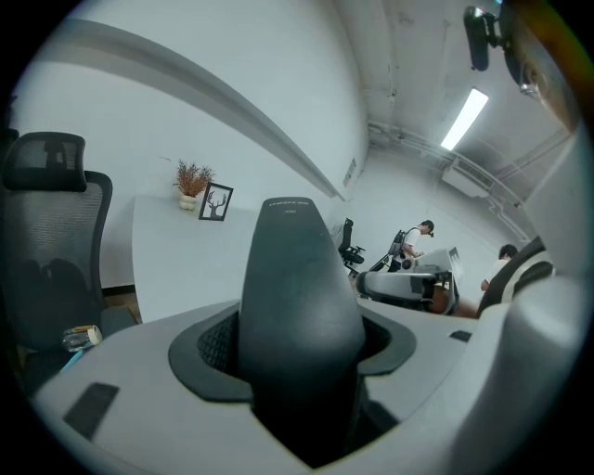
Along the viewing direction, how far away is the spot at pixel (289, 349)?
Estimated at 63 mm.
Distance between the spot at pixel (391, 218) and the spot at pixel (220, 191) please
Just about 3177 mm.
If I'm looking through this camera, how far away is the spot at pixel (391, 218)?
That's 2661 mm.
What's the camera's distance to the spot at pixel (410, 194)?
Maybe 2412 mm.
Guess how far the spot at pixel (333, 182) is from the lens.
About 2015 mm from the camera.
